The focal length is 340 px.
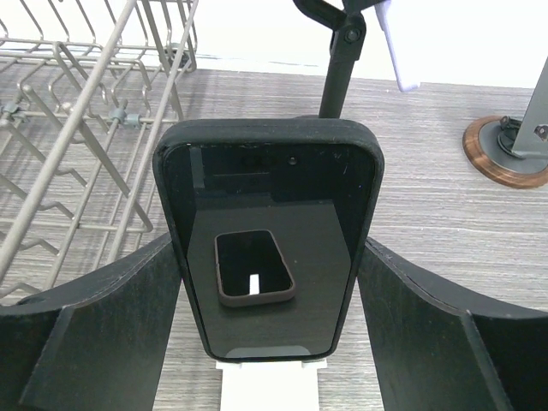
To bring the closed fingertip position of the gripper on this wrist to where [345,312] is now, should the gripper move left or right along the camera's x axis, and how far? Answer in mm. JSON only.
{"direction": "right", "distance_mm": 36}

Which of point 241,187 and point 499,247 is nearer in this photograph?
point 241,187

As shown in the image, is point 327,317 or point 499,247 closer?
point 327,317

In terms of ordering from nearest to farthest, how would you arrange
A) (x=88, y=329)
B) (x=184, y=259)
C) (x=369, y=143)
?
(x=88, y=329) → (x=369, y=143) → (x=184, y=259)

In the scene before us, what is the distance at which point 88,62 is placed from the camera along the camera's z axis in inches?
14.93

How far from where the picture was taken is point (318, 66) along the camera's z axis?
0.420 metres

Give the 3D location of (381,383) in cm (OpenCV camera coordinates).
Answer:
(3.7, 6.2, 11.6)

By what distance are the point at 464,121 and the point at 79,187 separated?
408 mm

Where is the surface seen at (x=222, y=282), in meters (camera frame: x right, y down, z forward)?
(-0.022, 0.033, 0.141)

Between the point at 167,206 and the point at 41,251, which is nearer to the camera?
the point at 167,206

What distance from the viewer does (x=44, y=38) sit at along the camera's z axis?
37.4cm

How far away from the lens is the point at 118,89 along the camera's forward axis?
373mm

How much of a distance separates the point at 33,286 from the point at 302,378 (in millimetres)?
218

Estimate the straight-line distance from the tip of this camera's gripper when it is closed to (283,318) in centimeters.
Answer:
3.7

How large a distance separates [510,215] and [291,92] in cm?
25.8

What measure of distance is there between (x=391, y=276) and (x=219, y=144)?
0.221ft

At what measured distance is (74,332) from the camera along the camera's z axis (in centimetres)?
7.0

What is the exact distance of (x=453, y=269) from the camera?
0.283 meters

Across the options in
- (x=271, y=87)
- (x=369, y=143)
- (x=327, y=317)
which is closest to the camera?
(x=369, y=143)

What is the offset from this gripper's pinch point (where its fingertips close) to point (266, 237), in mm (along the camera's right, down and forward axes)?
(0, -6, -24)

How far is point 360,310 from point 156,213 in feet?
0.633

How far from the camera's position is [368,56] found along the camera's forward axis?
1.368 ft

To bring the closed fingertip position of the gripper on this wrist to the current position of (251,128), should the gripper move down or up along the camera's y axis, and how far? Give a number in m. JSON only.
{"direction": "up", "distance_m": 0.041}

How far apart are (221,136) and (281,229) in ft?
0.137

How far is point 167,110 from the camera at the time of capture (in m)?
0.362

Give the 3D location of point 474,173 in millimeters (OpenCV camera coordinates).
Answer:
(202, -32, 338)

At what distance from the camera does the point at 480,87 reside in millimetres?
407
